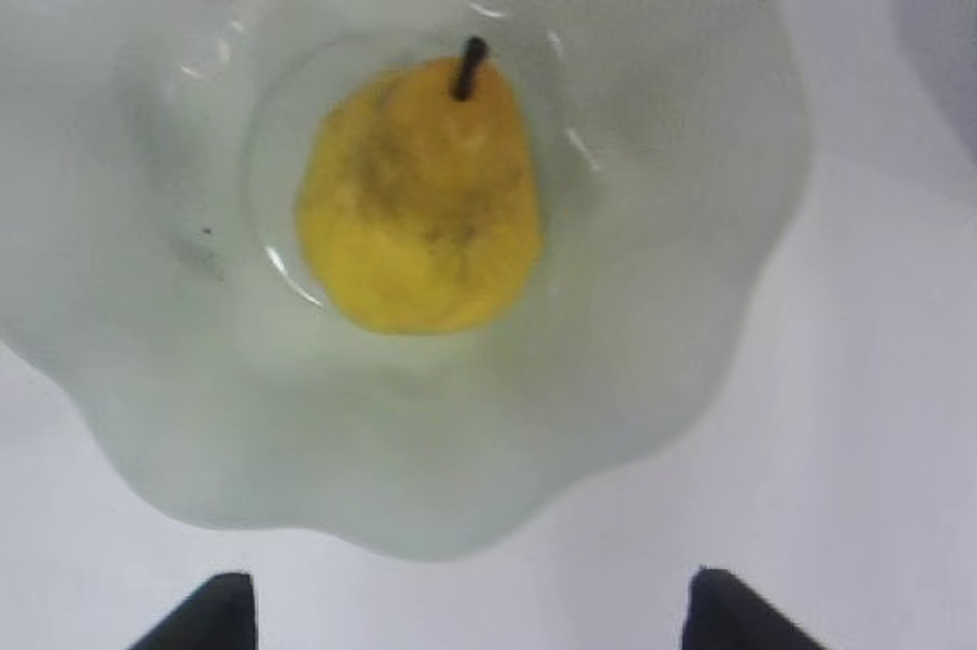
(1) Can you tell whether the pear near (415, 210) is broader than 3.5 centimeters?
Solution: yes
